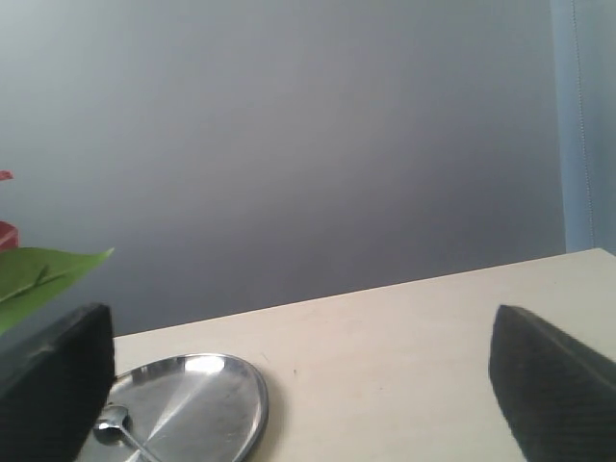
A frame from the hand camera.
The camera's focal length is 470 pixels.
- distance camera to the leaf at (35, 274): 9.8 inches
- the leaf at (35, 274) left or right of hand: Left
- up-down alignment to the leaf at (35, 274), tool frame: 1.8 inches down
